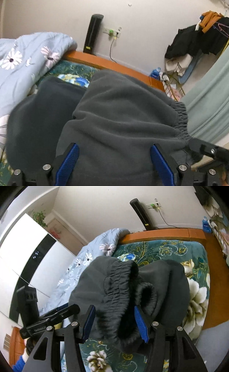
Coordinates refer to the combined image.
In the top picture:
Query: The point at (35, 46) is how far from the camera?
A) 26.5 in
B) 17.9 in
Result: B)
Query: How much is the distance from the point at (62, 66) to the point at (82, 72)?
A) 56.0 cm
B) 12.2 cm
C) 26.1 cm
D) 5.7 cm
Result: B)
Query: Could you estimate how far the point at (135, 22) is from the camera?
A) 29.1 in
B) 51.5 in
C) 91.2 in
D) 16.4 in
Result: B)
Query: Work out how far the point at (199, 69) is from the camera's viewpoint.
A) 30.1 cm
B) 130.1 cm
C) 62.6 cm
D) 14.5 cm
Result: B)
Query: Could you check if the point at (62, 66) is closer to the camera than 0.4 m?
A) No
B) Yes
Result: A)
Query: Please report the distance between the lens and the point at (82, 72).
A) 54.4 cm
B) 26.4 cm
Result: A)
